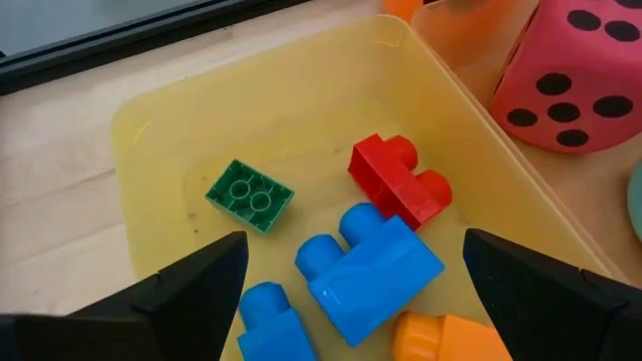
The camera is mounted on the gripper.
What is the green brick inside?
A yellow tray
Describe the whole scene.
A shallow yellow tray on a light wood-look surface holds green, red, blue and orange toy bricks. A large pink die with black dots sits outside the tray at the upper right, and a dark-edged object is at the upper left. Two black gripper fingers reach in from the lower edges of the view.
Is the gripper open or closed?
Open
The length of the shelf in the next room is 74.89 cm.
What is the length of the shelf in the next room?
74.89 cm
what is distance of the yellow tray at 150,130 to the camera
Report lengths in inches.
8.0 inches
